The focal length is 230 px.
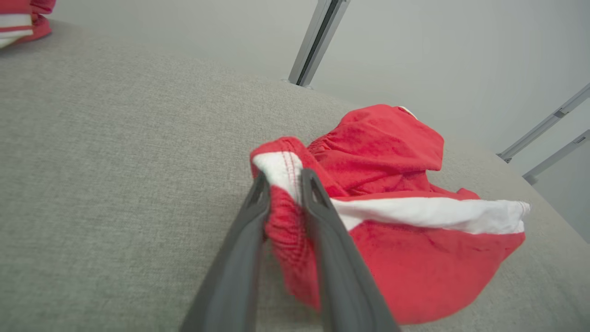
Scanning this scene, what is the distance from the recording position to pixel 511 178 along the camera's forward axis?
1.370 feet

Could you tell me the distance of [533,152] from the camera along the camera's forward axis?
962mm

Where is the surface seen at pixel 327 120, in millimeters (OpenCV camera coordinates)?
(42, -50, 289)

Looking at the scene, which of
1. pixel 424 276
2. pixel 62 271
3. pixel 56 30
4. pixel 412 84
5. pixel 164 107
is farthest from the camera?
pixel 412 84

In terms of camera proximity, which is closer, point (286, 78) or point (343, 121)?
point (343, 121)

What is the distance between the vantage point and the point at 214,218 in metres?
0.14

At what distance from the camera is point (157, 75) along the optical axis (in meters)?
0.23

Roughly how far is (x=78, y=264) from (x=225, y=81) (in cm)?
22.5

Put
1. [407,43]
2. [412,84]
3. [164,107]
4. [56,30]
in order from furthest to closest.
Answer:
[412,84] → [407,43] → [56,30] → [164,107]

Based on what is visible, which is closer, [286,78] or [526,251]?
[526,251]

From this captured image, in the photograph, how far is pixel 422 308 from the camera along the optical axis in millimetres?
140

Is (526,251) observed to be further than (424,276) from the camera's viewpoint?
Yes

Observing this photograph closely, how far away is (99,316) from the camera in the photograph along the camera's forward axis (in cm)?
9.5

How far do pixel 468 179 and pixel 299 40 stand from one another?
48.2 centimetres

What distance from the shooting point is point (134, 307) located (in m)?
0.10

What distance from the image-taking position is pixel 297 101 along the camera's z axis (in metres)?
0.30

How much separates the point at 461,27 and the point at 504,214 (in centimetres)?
63.8

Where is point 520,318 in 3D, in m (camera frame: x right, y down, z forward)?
(0.197, 0.139, 0.182)

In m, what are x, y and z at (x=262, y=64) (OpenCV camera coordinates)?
(-0.084, -0.256, 0.601)

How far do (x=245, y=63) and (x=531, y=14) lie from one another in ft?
2.66

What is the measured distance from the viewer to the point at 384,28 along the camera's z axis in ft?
1.91

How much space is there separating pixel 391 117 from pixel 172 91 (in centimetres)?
21.7

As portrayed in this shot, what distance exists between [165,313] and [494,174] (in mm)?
513
